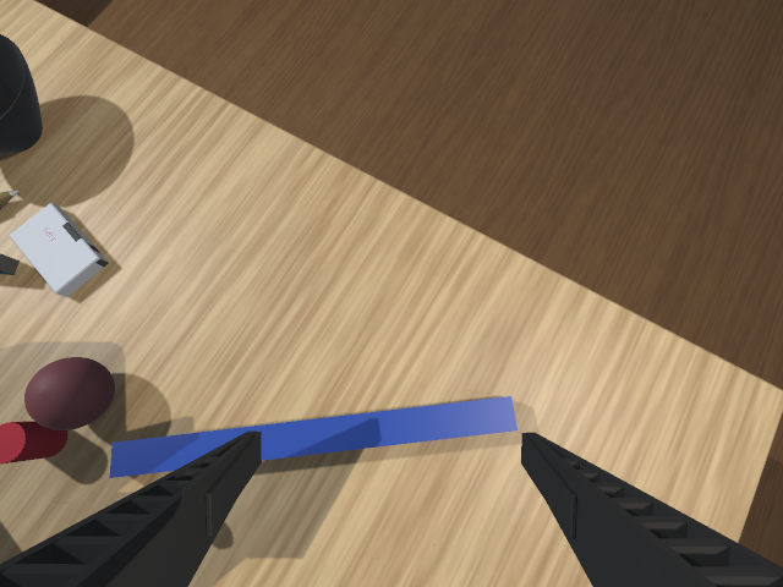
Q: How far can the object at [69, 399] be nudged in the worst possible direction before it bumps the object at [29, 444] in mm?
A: Around 5 millimetres
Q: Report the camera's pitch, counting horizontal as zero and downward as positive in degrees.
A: Around 74°
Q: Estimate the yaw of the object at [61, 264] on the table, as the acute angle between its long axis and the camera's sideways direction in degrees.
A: Around 44°
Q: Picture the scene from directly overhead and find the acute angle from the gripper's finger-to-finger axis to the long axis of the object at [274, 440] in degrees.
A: Around 7°
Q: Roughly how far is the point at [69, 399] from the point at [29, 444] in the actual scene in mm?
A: Around 38 millimetres
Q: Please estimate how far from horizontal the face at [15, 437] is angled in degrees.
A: Around 0°
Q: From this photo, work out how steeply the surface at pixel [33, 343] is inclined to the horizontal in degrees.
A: Around 0°
